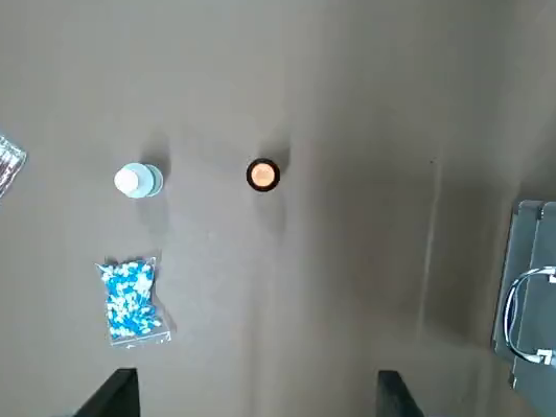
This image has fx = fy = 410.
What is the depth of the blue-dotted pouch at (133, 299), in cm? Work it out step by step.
Physical size ≈ 13.0 cm
Opposite edges: (127, 261), (141, 342)
Size in the image = sqrt((141 - 127)^2 + (342 - 261)^2) = 82 px
Depth = focal length * physical size / size in the image = 410 * 13.0 / 82 = 65.0 cm
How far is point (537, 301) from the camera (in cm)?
48.6
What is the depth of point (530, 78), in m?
0.596
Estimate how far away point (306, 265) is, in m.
0.627
